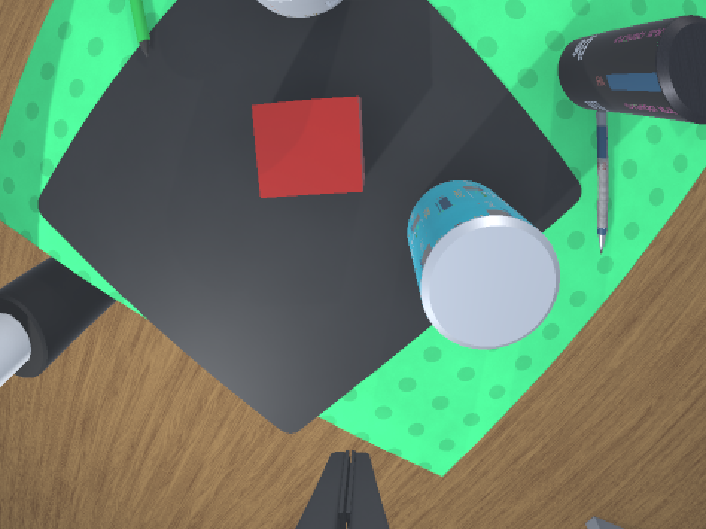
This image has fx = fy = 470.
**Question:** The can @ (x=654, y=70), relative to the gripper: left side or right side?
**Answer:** right

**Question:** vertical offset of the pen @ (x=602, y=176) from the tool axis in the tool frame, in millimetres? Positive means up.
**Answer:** 53

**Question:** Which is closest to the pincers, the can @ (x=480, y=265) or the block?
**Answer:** can

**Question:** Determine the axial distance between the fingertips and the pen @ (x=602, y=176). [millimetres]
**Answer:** 221

